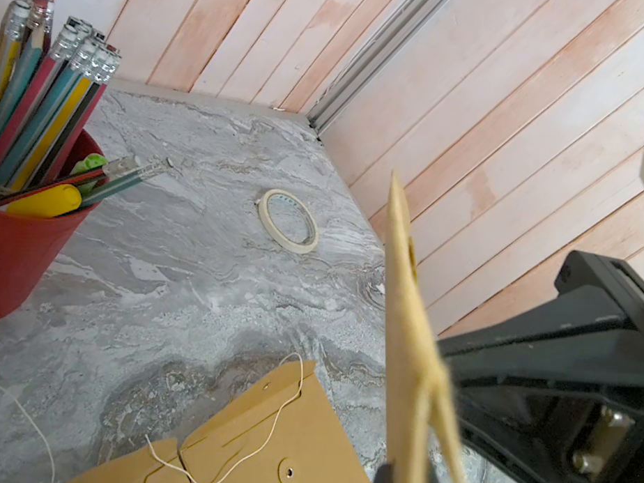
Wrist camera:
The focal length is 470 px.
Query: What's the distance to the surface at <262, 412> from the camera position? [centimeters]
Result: 44.7
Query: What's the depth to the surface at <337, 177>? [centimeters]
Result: 80.4
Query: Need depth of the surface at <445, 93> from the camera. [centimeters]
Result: 76.5
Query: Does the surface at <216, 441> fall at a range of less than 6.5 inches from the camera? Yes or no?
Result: no
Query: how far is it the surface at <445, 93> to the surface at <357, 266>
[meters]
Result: 0.321
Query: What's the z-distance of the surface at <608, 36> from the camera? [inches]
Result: 24.3
